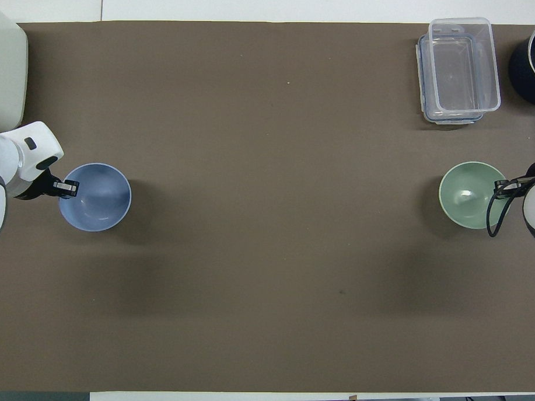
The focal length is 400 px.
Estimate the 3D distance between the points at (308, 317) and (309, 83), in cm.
50.3
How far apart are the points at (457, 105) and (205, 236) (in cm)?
61.9
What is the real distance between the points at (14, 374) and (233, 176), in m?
0.60
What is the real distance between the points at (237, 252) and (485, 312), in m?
0.53
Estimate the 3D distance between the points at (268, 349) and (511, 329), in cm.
50.1
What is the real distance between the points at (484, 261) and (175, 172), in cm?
68.3
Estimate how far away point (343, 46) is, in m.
0.89
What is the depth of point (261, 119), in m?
0.88
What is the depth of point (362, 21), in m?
0.90
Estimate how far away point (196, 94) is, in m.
0.89
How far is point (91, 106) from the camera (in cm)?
87.9
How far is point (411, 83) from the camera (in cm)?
88.5
